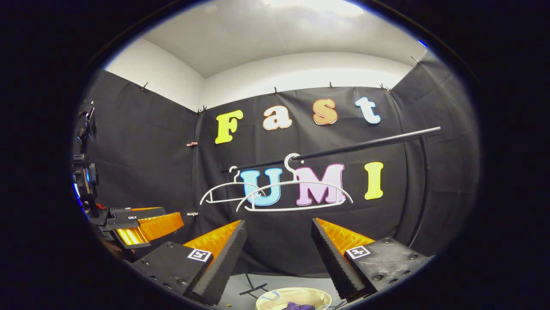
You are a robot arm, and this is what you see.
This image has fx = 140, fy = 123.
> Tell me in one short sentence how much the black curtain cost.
I can't tell from the photo how much the curtain cost.
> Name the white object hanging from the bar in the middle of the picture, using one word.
Hanger
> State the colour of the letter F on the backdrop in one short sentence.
The letter F is yellow.
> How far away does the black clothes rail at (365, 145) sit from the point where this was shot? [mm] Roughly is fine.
259 mm
